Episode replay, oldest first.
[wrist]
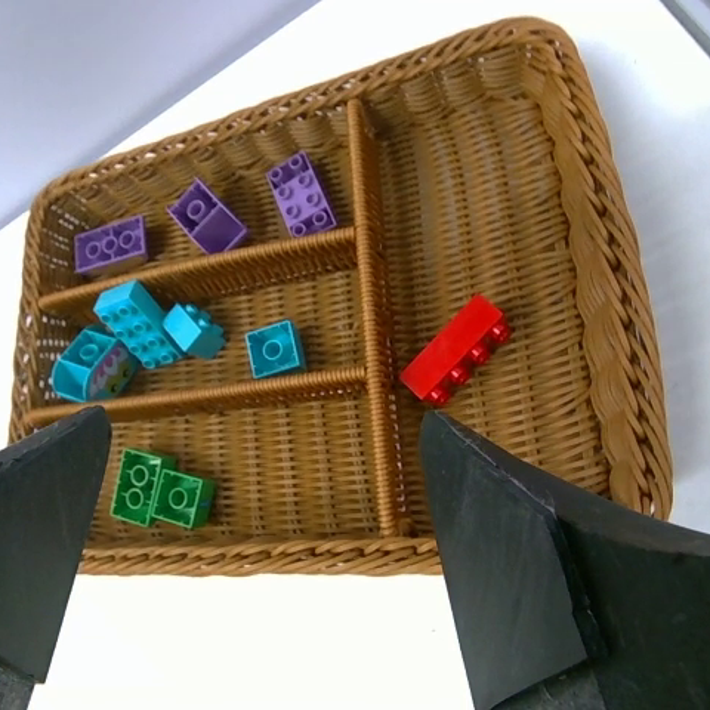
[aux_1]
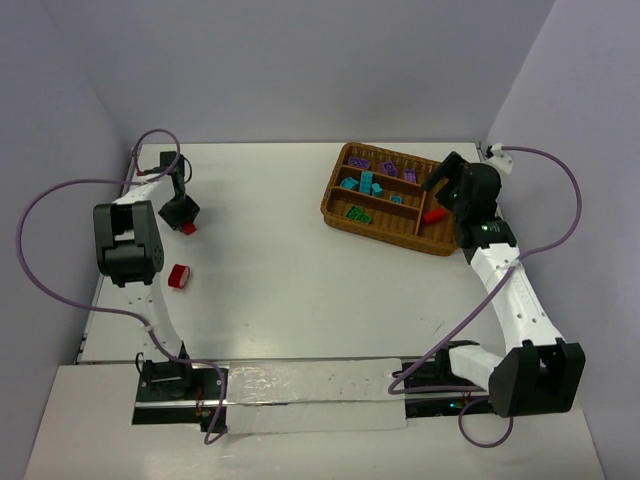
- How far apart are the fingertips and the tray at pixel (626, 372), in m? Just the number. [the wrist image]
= 0.199
